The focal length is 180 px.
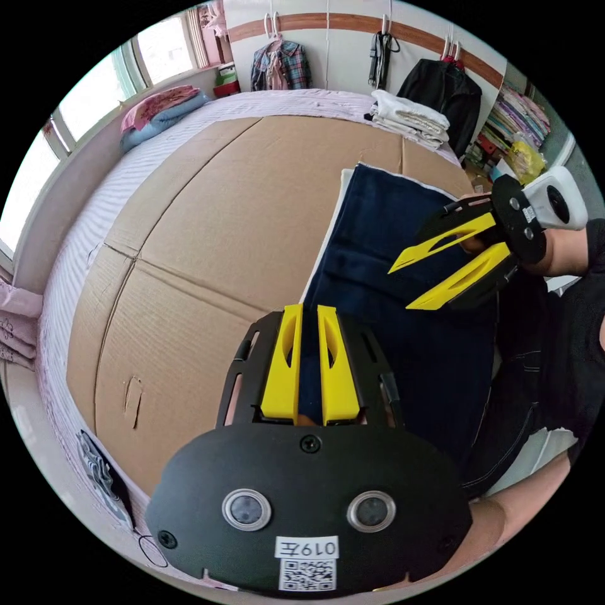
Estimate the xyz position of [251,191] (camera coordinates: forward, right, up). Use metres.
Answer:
(0.518, -0.182, 0.395)

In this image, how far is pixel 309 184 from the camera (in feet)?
1.691

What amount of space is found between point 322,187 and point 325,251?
290 millimetres

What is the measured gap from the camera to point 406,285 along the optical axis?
1.249 ft

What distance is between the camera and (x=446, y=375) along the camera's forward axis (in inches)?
13.27

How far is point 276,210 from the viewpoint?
1.600 ft

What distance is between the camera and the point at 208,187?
54.2 cm

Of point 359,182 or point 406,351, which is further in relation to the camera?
point 359,182

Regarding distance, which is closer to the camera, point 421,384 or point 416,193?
point 421,384

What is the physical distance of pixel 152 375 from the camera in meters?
0.373

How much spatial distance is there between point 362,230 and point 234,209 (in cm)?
40.3

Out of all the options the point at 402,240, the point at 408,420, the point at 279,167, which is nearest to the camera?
the point at 408,420

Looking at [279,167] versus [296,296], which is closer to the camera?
[296,296]

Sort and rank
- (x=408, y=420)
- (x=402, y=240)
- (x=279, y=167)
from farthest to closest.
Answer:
(x=279, y=167)
(x=402, y=240)
(x=408, y=420)

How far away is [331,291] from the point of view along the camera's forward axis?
37.9 centimetres

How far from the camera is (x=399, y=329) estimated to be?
360 millimetres

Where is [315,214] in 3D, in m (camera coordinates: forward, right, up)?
(0.478, 0.031, 0.269)

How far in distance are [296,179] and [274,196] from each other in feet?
0.369

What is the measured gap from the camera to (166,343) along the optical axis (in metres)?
0.396

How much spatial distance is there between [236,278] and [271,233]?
0.522ft

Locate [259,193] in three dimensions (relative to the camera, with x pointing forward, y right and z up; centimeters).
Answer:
(51.3, -15.0, 37.9)

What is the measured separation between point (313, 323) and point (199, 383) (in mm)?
317

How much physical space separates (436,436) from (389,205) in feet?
2.104
